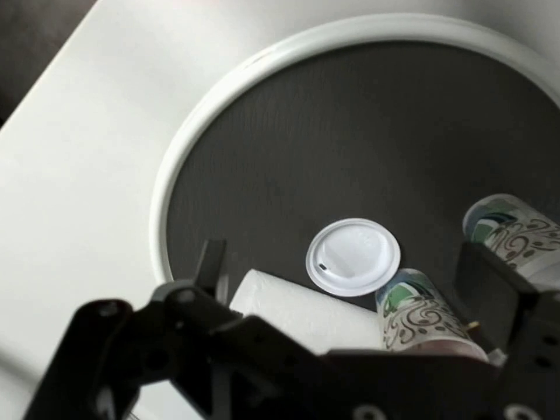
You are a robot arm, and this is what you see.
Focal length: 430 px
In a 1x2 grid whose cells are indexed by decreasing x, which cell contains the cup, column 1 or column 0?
column 0
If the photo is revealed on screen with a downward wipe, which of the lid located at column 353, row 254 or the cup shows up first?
the lid
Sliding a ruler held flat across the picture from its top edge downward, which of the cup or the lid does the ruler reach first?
the lid
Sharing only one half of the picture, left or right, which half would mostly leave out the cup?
left
